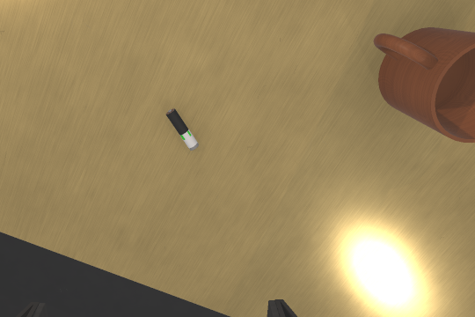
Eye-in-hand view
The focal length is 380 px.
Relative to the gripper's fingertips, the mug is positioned 19 cm right, 5 cm up and 18 cm forward.
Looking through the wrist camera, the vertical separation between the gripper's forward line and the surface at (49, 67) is 5 cm up.
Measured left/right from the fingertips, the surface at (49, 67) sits 11 cm left.
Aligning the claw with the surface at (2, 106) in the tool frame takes 17 cm left and 2 cm up.
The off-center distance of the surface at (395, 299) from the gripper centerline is 27 cm right.
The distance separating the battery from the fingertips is 24 cm.
